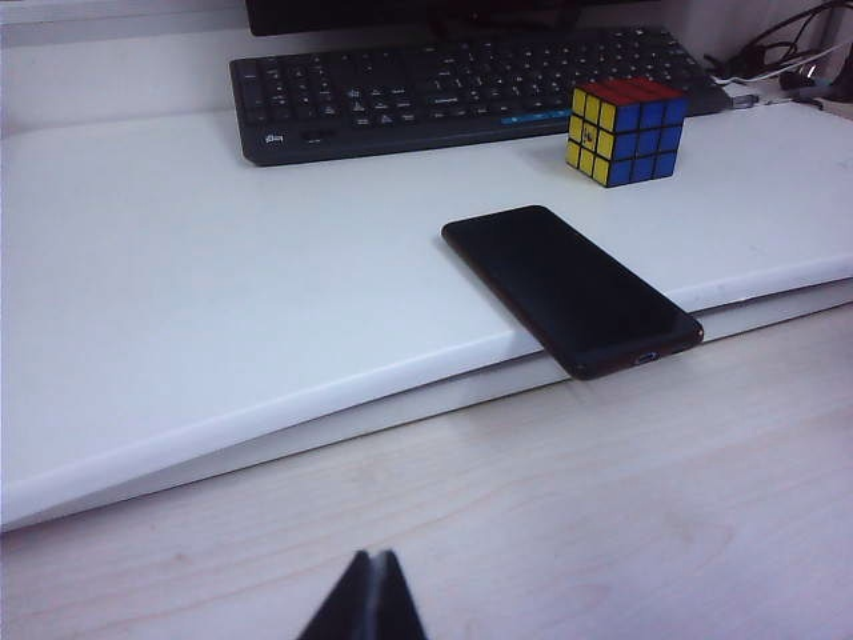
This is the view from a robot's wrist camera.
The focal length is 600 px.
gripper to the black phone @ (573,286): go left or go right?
The black phone @ (573,286)? right.
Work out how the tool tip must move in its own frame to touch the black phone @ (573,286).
It's 7.8 centimetres right, 5.7 centimetres down and 22.1 centimetres forward.
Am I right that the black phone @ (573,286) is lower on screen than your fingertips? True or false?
False.
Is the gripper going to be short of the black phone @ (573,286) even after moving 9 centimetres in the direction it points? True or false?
true
